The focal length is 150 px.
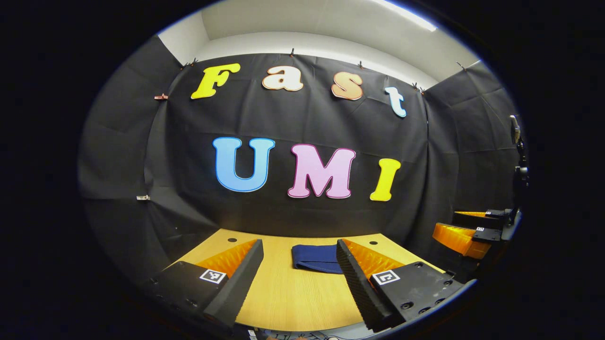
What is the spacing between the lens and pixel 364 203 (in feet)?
2.762

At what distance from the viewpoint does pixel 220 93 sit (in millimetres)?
629

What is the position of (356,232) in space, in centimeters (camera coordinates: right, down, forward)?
(31.8, 42.7, 86.7)

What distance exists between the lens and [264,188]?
29.26 inches

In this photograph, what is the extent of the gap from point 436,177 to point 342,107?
826 mm

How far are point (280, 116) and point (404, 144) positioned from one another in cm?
77.4

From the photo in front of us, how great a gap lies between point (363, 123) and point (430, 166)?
61.6cm

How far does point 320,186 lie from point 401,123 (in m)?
0.711

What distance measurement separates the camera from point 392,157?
818 millimetres

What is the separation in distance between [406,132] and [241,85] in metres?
1.059

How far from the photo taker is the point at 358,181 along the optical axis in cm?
81.3

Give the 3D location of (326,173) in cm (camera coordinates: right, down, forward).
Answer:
(10.4, 0.2, 77.4)

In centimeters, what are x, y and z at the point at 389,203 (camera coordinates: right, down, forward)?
(54.5, 22.6, 87.2)

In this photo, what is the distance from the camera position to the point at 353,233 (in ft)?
2.833

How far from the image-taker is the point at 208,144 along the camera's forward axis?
0.654 m

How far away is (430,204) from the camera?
75.4 centimetres

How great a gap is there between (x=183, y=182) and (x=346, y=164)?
35.73 inches

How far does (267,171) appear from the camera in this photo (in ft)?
2.406
